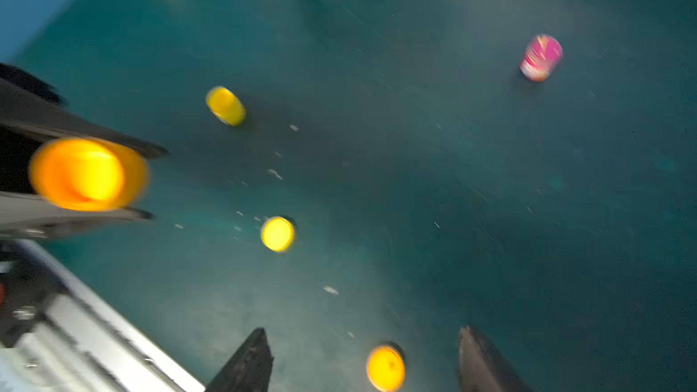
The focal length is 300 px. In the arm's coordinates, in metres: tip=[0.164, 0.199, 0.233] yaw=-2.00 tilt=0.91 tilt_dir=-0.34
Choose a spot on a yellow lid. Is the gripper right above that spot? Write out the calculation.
Yellow lid: pixel (385, 364)
Spot straight below the gripper: (384, 336)
Gap right in the picture ≈ 0.001 m
Gap up in the picture ≈ -0.022 m
Picture right, in the arm's axes = (cos(yaw), sin(yaw)) = (cos(-2.00), sin(-2.00)) = (-0.416, -0.909)
Picture up, in the arm's axes = (-sin(yaw), cos(yaw)) = (0.909, -0.416)
Move = gap right × picture right + gap up × picture up = 0.001 × (-0.416, -0.909) + (-0.022) × (0.909, -0.416) = (-0.020, 0.008) m
Goal = tip + move = (0.164, 0.199) + (-0.020, 0.008) = (0.144, 0.207) m
Length of the move = √((-0.020)² + 0.008²) = 0.022 m
Lined up (within 0.02 m)? 0.022 ≥ 0.02, so no
